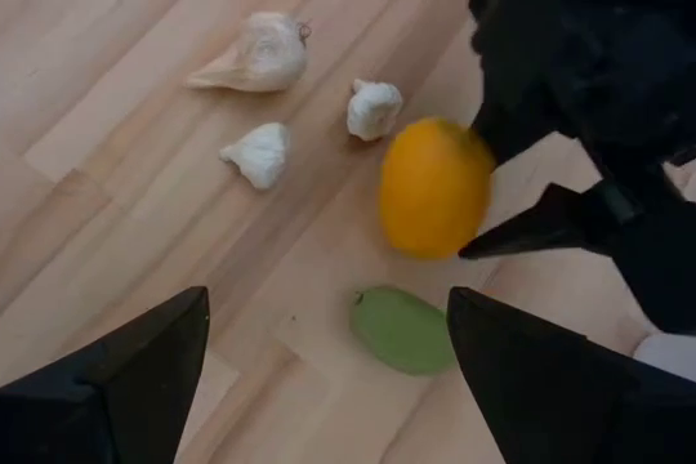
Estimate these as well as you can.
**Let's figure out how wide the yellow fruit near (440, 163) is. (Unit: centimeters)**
5.3 cm

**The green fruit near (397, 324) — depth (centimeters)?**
Looks like 21.3 cm.

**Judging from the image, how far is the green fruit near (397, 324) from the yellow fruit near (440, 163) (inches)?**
Roughly 3.3 in.

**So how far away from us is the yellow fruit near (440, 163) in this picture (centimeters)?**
It's about 19.6 cm away.

